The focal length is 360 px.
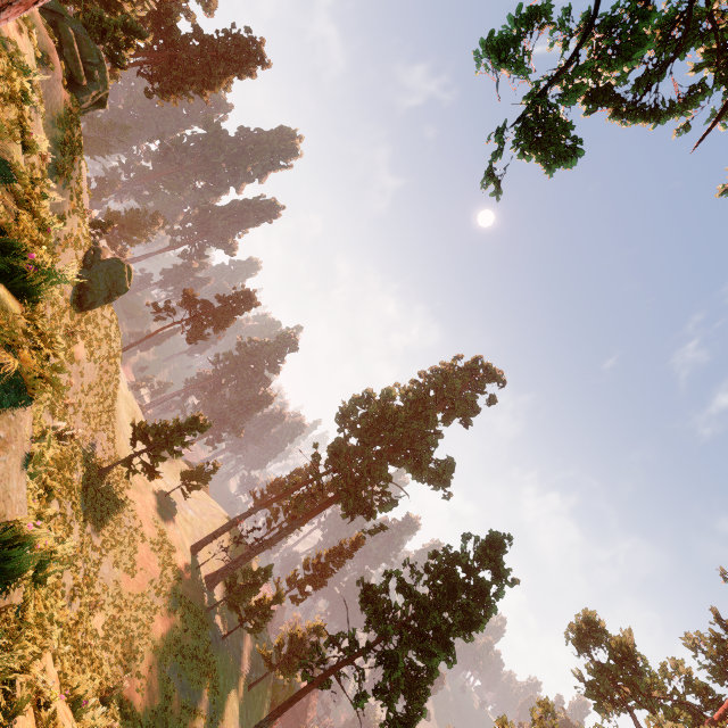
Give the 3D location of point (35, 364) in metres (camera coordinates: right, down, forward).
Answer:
(-2.75, 0.00, 3.05)

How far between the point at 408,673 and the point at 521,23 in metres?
31.6

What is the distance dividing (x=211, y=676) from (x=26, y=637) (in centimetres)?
3441

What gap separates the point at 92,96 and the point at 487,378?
47.2 m

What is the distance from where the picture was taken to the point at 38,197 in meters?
5.04

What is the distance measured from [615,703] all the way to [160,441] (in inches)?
1956

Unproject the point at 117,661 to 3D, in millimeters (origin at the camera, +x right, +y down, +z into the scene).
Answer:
(-14018, 16931, 20719)

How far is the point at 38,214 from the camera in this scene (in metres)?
4.61

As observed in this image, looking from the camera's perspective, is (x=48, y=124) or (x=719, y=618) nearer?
(x=48, y=124)

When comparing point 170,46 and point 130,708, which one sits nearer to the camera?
point 130,708

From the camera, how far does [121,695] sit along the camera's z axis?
19594mm

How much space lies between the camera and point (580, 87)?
31.6 ft

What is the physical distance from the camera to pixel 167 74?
40.7 meters

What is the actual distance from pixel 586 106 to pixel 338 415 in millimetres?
35855

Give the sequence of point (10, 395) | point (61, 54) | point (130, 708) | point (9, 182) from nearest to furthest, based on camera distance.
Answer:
1. point (10, 395)
2. point (9, 182)
3. point (61, 54)
4. point (130, 708)

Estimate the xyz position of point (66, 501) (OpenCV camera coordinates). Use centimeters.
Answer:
(-1072, 494, 1312)

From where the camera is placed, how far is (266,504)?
39.7 metres

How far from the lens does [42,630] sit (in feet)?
14.5

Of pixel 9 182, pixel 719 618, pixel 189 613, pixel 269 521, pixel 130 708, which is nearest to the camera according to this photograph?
pixel 9 182

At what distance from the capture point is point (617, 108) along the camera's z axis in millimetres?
14164

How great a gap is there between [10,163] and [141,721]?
95.7 feet

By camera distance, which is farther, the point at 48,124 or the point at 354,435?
the point at 354,435

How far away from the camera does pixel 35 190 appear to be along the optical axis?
503 cm
